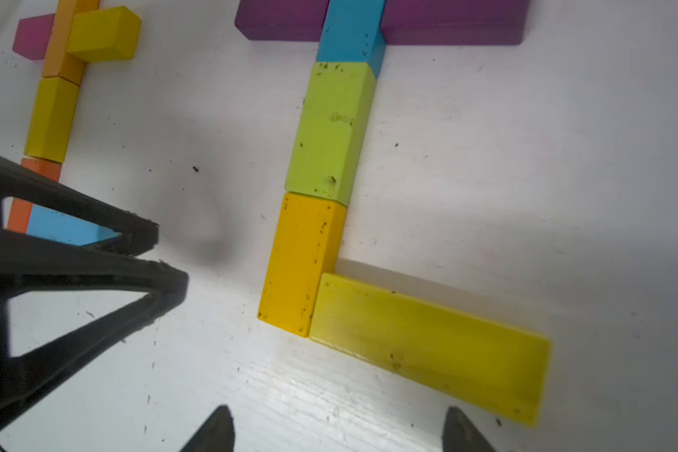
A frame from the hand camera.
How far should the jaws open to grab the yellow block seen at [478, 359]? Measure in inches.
That'd be about 1.1 inches.
